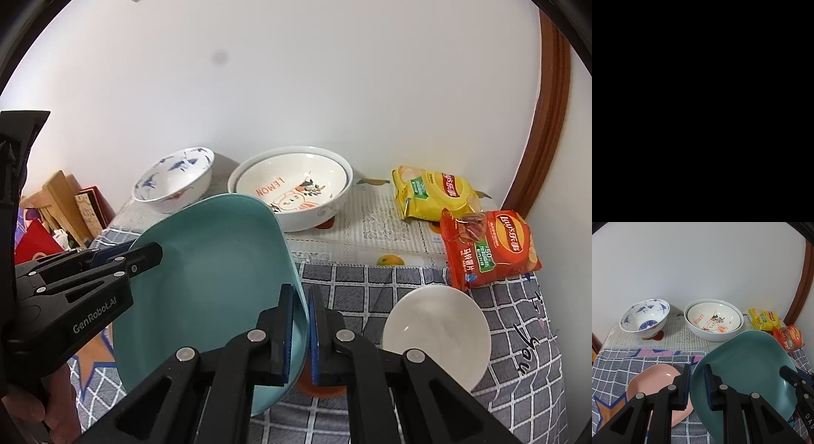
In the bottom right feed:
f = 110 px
**I want to know how far the teal plate at column 746, row 358 is from the camera. (in cm)**
Approx. 13.6 cm

**Give the 3D distance separating the grey checked tablecloth at column 630, row 363 and the pink plate at column 650, row 380. (in cm)**
Approx. 8.8 cm

**Judging from the image, how far is the point at column 734, row 300 from the teal plate at column 746, row 358? (in cm)**
Approx. 35.8 cm

**the point at column 734, row 300 vs the point at column 743, row 279, which is further away**
The point at column 734, row 300

